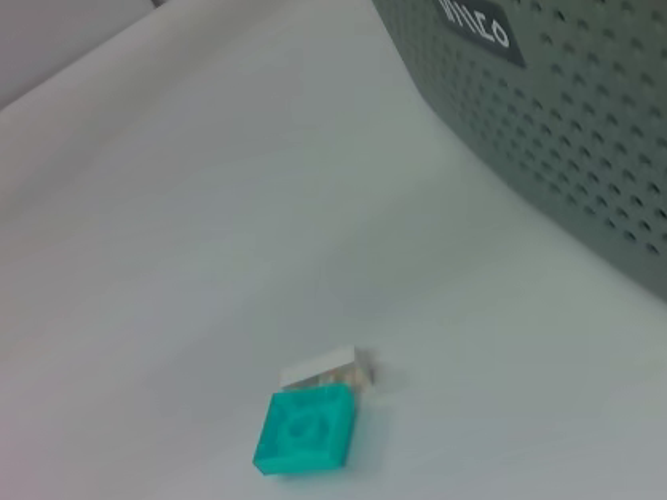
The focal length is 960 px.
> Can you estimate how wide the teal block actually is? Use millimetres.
Roughly 34 mm.
